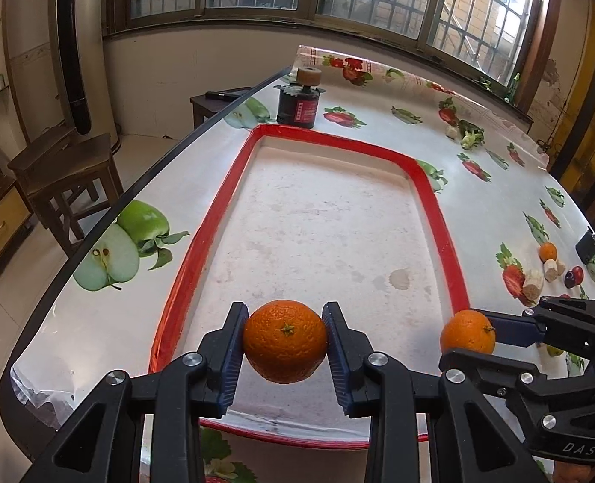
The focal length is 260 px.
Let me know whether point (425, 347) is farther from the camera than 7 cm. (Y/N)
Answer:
Y
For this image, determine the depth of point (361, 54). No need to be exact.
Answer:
Somewhere near 106 cm.
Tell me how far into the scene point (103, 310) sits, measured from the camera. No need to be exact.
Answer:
Its depth is about 14 cm.
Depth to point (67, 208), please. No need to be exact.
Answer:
It's about 87 cm away.
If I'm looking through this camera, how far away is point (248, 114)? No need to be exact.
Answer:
Roughly 34 cm from the viewpoint.
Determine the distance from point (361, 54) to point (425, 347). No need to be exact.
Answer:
Around 138 cm.
